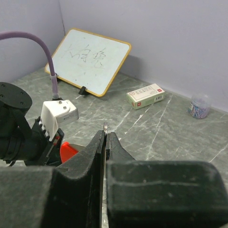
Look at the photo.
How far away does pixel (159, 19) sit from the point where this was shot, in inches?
22.5
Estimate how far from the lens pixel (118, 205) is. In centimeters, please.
2.9
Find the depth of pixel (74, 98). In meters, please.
0.642
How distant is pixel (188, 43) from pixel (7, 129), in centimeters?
53.2
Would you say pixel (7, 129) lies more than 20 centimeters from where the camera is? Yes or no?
Yes.
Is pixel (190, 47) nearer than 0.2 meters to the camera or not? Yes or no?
No.
